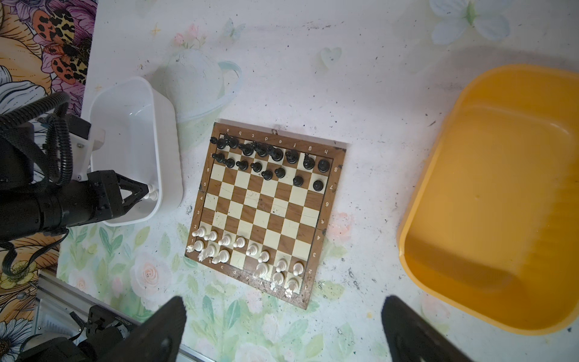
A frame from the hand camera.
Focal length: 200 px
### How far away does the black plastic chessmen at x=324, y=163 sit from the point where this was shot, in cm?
30.7

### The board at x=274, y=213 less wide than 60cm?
Yes

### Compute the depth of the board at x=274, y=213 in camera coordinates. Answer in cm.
33.2

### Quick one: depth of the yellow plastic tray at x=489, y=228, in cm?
26.1

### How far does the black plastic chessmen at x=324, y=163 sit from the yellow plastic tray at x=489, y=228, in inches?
8.8

